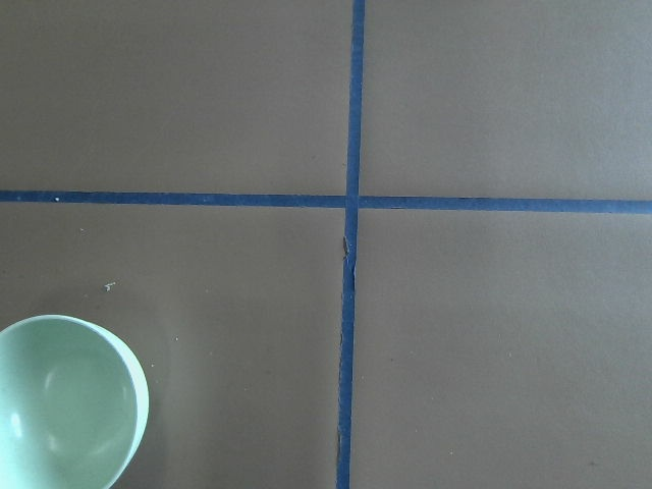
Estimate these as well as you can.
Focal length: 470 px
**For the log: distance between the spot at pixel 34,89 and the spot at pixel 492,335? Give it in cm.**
Around 44.1 cm, point to point.

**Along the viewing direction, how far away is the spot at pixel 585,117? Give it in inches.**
It's about 14.8 in away.

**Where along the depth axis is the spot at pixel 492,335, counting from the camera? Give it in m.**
The spot at pixel 492,335 sits about 0.365 m away.

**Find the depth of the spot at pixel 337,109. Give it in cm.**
It's about 39.1 cm away.

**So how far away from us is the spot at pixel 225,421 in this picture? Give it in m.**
0.374 m.

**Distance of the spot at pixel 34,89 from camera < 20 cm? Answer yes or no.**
no

